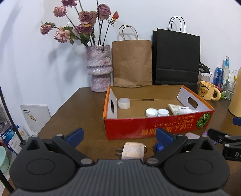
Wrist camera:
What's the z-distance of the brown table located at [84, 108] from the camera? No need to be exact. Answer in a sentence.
The brown table located at [84, 108] is at a depth of 17 in.
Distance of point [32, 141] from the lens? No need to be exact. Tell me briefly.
Point [32, 141] lies at roughly 3 in from the camera.
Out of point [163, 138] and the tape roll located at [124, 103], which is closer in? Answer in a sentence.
Looking at point [163, 138] and the tape roll located at [124, 103], what sits nearer the lens is point [163, 138].
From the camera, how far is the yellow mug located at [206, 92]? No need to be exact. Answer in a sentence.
From the viewpoint of this photo, the yellow mug located at [206, 92] is 18 in away.
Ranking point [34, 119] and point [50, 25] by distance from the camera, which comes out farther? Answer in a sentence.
Between point [34, 119] and point [50, 25], the more distant from the lens is point [34, 119].
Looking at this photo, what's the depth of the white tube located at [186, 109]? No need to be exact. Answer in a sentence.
The white tube located at [186, 109] appears at a camera distance of 12 in.
